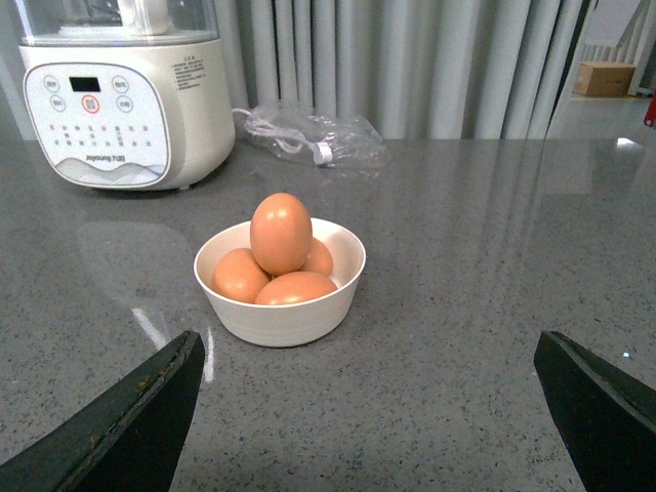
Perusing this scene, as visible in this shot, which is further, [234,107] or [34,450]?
[234,107]

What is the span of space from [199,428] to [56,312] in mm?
169

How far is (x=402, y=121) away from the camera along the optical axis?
2.323ft

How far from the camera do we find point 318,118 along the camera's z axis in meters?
0.575

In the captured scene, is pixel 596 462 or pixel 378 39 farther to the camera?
pixel 378 39

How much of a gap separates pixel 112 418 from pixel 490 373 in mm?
234

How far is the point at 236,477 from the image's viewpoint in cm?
19.9

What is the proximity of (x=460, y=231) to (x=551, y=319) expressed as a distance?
0.461 ft

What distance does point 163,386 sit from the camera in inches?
3.21

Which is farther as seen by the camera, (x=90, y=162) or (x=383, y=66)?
(x=383, y=66)

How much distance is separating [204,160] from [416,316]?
327mm

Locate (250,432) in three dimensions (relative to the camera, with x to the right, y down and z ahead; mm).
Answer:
(-43, 98, 220)

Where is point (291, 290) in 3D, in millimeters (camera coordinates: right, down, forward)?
(-24, 25, 257)

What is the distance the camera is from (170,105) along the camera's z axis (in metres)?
0.425

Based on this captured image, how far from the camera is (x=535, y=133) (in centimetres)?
71.7

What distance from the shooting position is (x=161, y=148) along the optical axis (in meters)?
0.439

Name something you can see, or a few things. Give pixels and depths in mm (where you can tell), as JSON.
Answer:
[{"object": "top egg", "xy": [282, 232], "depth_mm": 265}, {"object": "cable", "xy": [324, 155]}, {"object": "white bowl", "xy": [279, 309], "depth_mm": 237}]

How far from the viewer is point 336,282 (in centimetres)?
31.9
